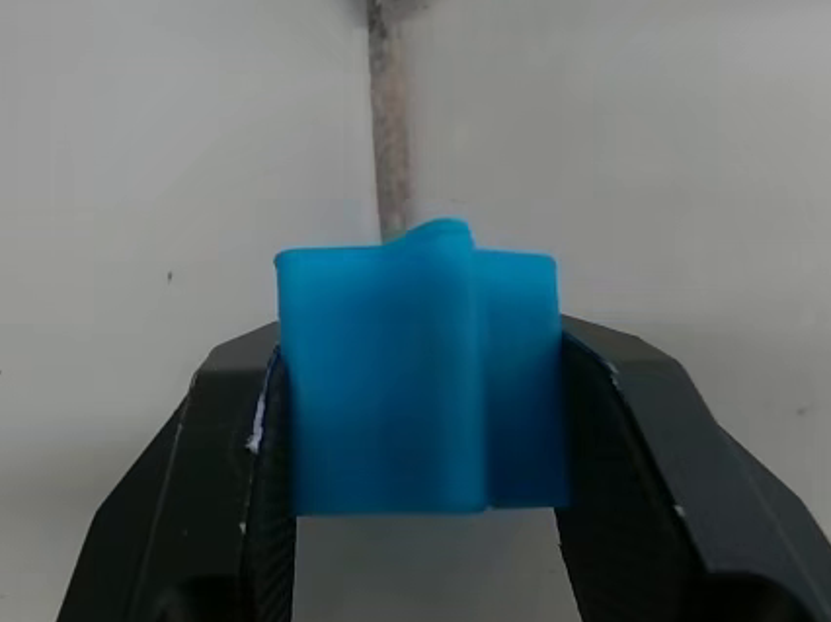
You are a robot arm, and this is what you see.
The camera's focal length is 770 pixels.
- How much jaw opening does the blue block require? Tell me briefly.
- About 29 millimeters across.
